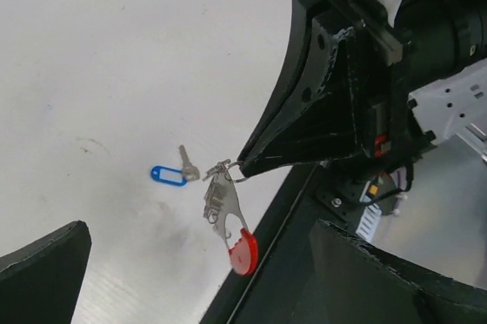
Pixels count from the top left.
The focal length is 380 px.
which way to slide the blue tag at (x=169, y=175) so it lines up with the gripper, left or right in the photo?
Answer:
right
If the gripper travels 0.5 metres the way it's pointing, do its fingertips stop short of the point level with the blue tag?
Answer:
Nope
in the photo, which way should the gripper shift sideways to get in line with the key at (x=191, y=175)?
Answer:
left
